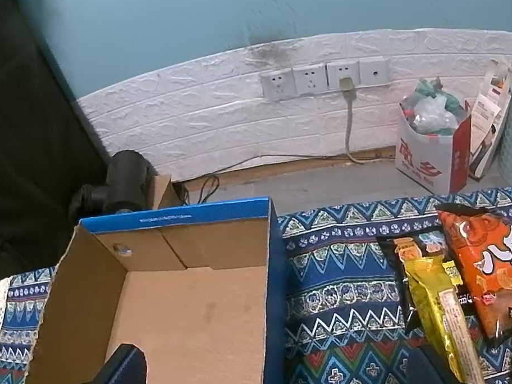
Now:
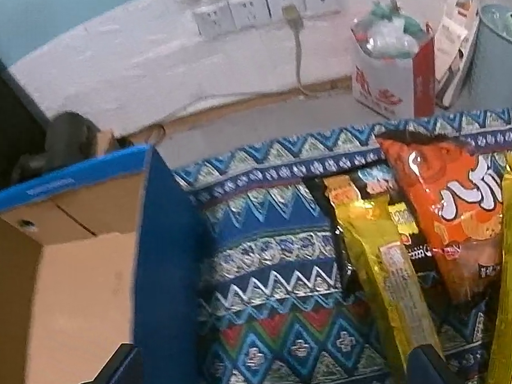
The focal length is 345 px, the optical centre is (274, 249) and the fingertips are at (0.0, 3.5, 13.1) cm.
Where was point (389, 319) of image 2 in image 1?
[445, 348]
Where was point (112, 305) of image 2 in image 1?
[201, 329]
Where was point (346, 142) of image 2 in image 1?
[407, 210]
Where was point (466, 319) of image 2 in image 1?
[496, 353]
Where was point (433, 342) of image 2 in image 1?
[475, 368]
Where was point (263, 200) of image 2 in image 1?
[343, 252]
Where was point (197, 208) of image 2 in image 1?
[285, 255]
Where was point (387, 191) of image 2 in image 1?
[441, 251]
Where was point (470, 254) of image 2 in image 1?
[502, 300]
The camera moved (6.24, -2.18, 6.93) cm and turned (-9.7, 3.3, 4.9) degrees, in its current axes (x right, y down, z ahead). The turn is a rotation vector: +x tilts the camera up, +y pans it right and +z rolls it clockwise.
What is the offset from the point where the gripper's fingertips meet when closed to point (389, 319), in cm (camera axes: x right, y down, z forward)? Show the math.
Same point in image 1: (445, 348)
Lens distortion: too large to triangulate
Depth by eye ≈ 22.2 cm
Right of the camera ≈ 7.8 cm
Down from the camera ≈ 4.7 cm
Offset = (right, down, depth) - fingertips = (7.8, 4.7, 22.2) - (0.0, 3.5, 13.1) = (7.8, 1.2, 9.1) cm
Between the fingers? no
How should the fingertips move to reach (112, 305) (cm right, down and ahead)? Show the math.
Same point in image 1: (201, 329)
Lens distortion: too large to triangulate
Depth by eye ≈ 31.1 cm
Right of the camera ≈ -16.0 cm
Down from the camera ≈ 5.5 cm
Offset = (right, down, depth) - fingertips = (-16.0, 5.5, 31.1) - (0.0, 3.5, 13.1) = (-16.0, 2.0, 18.0) cm
Between the fingers? no
